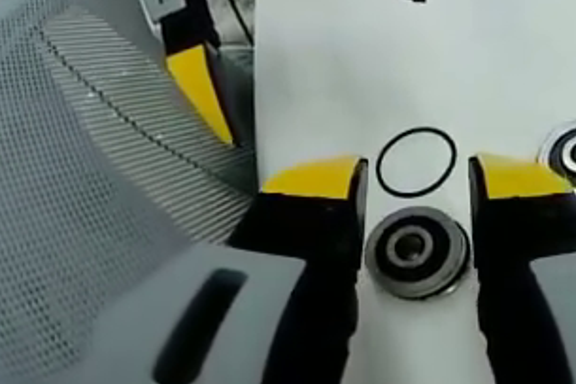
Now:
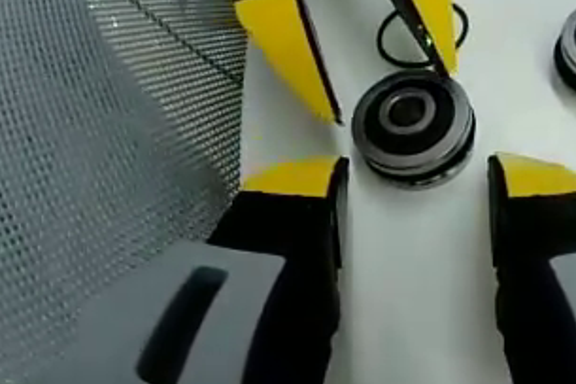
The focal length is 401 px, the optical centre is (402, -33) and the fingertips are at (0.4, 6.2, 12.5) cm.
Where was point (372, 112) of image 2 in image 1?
[381, 247]
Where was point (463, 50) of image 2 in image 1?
[451, 180]
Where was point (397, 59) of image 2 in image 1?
[395, 190]
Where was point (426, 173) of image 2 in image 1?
[429, 293]
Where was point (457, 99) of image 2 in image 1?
[451, 231]
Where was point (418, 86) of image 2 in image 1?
[416, 223]
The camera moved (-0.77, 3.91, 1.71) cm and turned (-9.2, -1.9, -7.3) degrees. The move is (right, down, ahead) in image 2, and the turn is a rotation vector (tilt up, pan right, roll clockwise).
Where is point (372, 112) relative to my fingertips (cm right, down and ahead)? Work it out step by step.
Same point in image 1: (381, 247)
Lens distortion: too large to triangulate
Estimated depth ≈ 13.5 cm
Right of the camera ≈ -1.1 cm
Down from the camera ≈ 5.1 cm
Offset = (right, down, depth) - fingertips = (-1.1, 5.1, 13.5) - (0.4, 6.2, 12.5) = (-1.5, -1.1, 1.0) cm
If I closed now, would that point be between the fingertips? maybe
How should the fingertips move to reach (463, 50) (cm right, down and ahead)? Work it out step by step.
Same point in image 1: (451, 180)
Lens distortion: too large to triangulate
Estimated depth ≈ 17.2 cm
Right of the camera = (x - centre x) * depth / focal length = (463 - 402) * 17.2 / 401 = 2.6 cm
Down from the camera = (y - centre y) * depth / focal length = (50 - (-33)) * 17.2 / 401 = 3.6 cm
Offset = (right, down, depth) - fingertips = (2.6, 3.6, 17.2) - (0.4, 6.2, 12.5) = (2.2, -2.6, 4.7) cm
If I closed now, would that point be between the fingertips? no
